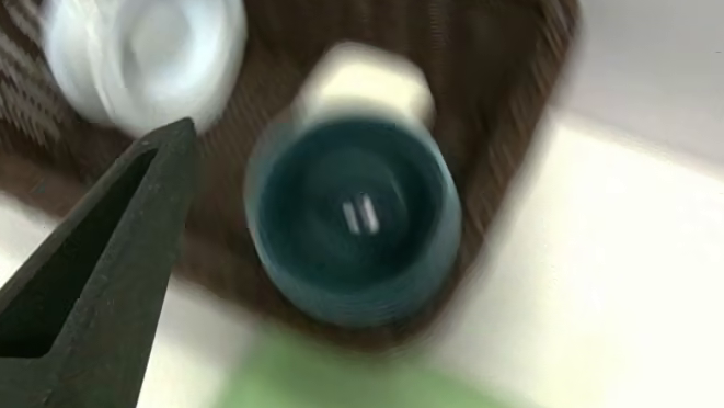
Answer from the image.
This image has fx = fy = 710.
viewer distance to point (305, 355) (cm) = 35
farther-by point (575, 315) vs point (38, 377) (cm) = 27
distance from camera to point (722, 359) (cm) = 33
real distance point (369, 331) to point (722, 359) (cm) = 18
point (165, 83) z-depth (cm) = 40
further back: point (369, 331) or point (16, 162) = point (16, 162)
3D distance between point (165, 83) and point (16, 162) (cm) = 11
